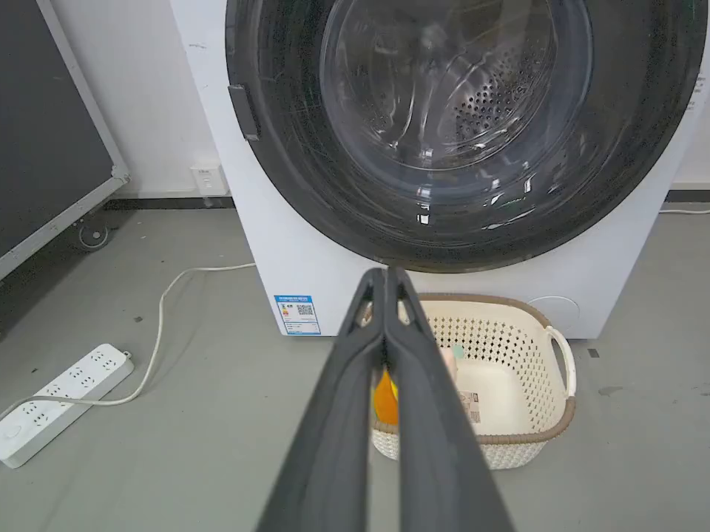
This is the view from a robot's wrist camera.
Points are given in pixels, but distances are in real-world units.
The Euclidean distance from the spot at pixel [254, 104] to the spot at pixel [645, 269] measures 91cm.
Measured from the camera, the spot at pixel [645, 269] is 79cm away.
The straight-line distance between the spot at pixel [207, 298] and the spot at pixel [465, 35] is 79cm.
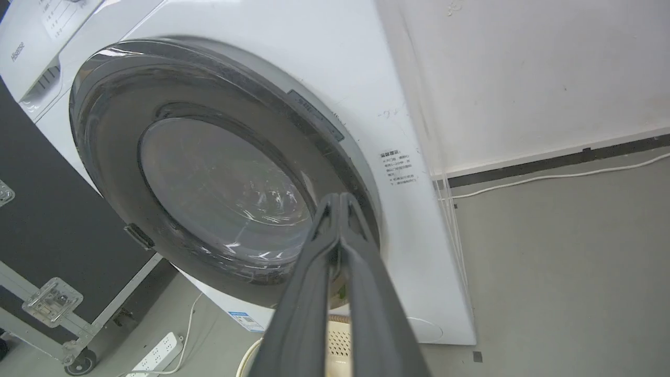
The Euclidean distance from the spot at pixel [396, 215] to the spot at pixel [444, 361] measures 41cm.
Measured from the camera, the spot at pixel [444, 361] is 53cm away.
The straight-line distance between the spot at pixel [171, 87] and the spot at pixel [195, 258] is 35cm.
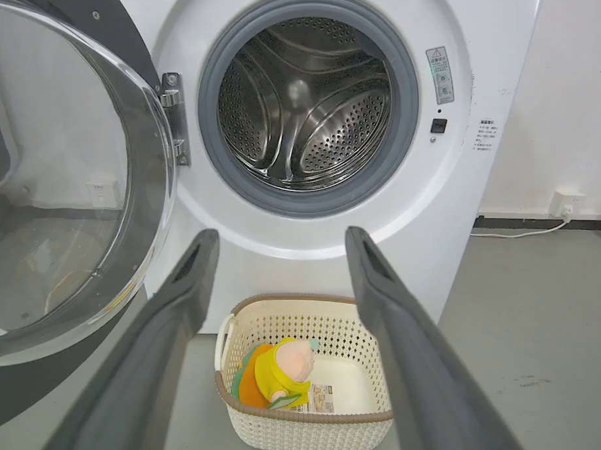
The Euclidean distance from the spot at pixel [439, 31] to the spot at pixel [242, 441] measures 70cm.
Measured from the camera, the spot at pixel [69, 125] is 29cm away.
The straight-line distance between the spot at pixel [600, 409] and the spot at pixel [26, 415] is 108cm.
